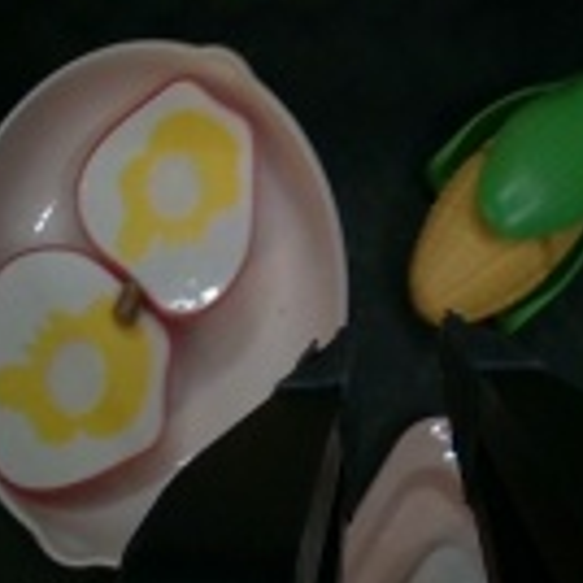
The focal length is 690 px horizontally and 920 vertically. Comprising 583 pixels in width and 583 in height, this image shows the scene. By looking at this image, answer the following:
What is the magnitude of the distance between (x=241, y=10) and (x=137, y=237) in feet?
0.262

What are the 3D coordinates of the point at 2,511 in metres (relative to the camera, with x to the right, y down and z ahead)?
(-0.095, 0.054, 0.238)

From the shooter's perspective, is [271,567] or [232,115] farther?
[232,115]

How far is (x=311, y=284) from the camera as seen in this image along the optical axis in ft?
0.759

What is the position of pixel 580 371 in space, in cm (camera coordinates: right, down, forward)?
(10.7, 2.3, 24.4)

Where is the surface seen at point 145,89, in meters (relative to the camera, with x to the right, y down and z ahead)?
(-0.047, -0.050, 0.229)

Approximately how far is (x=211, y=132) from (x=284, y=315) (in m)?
0.052

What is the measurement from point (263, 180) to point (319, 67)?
47 mm

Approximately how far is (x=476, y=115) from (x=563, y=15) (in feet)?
0.159

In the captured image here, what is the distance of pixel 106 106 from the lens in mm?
230

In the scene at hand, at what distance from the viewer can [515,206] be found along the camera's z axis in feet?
0.681

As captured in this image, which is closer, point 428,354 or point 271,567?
point 271,567

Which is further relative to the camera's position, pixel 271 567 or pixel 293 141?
pixel 293 141

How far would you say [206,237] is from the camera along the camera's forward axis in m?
0.220

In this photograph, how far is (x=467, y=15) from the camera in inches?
10.07

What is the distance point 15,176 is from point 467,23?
165mm

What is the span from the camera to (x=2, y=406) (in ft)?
0.714

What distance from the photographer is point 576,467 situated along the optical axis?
84 millimetres

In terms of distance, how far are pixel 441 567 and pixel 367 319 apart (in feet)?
0.224

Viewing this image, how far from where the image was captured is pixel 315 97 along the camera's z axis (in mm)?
253

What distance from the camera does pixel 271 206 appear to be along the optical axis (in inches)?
9.15
